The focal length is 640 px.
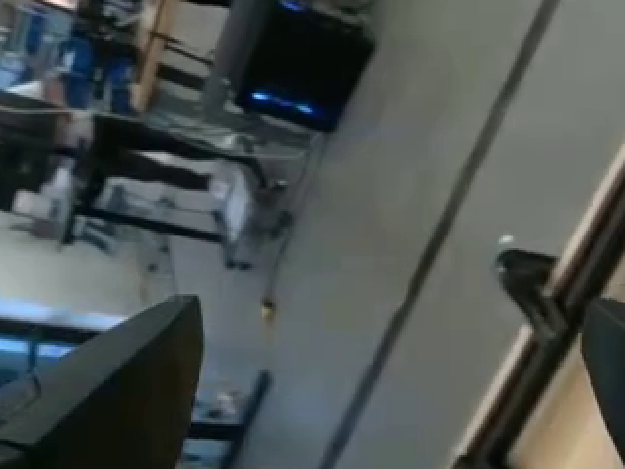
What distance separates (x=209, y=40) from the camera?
346.0cm

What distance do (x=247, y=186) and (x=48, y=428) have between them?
343.8cm

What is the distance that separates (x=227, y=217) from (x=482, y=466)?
334.8cm

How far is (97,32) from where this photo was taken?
3.20m

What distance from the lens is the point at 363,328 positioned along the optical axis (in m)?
2.39

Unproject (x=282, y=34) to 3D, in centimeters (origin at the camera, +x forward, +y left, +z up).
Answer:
(268.2, 12.0, 84.4)

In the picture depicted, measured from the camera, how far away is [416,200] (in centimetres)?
221.9

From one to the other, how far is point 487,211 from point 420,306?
41.1cm

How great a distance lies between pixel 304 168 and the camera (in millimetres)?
3191

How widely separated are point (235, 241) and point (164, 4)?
126.8 centimetres

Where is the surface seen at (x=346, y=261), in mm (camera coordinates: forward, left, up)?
(2615, -142, -108)

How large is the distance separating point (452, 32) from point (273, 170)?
1.48 m

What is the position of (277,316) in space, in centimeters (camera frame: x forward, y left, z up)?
(314.5, 16.7, -39.8)

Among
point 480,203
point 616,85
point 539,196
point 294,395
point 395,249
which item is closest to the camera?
point 616,85

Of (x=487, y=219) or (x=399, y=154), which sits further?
(x=399, y=154)

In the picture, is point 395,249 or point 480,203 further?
point 395,249

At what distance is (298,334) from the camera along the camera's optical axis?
2.89 meters

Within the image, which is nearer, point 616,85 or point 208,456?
point 616,85

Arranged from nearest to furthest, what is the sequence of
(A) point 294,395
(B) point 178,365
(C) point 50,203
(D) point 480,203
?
(B) point 178,365
(D) point 480,203
(A) point 294,395
(C) point 50,203

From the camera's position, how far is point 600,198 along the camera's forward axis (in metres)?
0.40

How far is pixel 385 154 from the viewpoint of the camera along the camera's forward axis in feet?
8.18

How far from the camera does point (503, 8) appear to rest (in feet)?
6.50

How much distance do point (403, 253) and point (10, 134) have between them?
6.301ft
